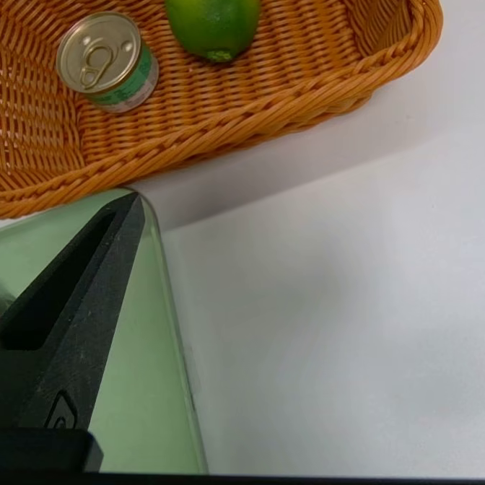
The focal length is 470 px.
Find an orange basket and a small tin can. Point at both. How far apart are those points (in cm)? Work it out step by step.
Orange basket: at (351, 16), depth ≈ 33.6 cm
Small tin can: at (107, 63), depth ≈ 33.0 cm
Difference in the image plane ≈ 17.7 cm
Depth difference = 33.6 − 33.0 = 0.6 cm
Total distance = √(difference in the image plane² + depth difference²) = √(17.7² + 0.6²) = 17.7 cm
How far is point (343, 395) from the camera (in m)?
0.291
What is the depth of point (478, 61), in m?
0.328
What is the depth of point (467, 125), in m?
0.318
